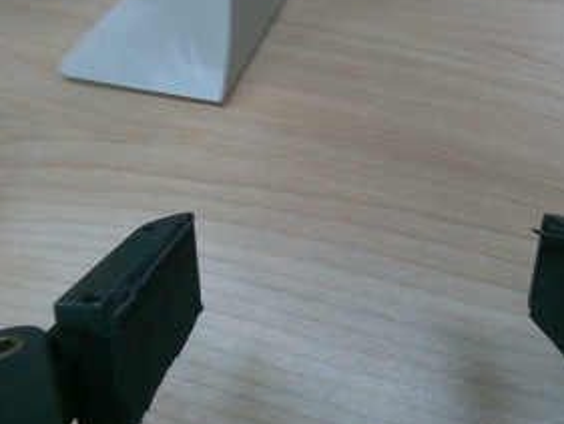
| lens-to-surface at (514,51) distance | 182 millimetres. |
| depth reading for the surface at (167,388) | 127 millimetres. |
| closest to lens, the surface at (496,358) or the surface at (550,155) | The surface at (496,358). |
| depth of the surface at (316,402) | 120 millimetres. |
| range to the surface at (384,167) | 158 millimetres. |
| estimated depth of the surface at (412,133) | 164 millimetres. |
